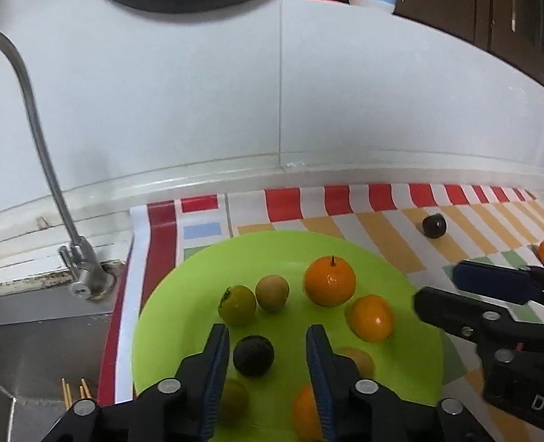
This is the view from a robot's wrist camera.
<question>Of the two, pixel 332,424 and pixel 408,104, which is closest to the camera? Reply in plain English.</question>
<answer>pixel 332,424</answer>
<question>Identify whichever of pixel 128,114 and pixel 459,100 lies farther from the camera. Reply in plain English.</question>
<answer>That would be pixel 459,100.</answer>
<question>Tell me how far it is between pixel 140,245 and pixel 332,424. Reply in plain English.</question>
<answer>It comes to 28.2 cm.</answer>
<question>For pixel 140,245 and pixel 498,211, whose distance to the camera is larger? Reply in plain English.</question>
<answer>Pixel 498,211.</answer>
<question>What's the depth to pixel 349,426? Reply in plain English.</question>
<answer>Depth: 6.3 cm.</answer>
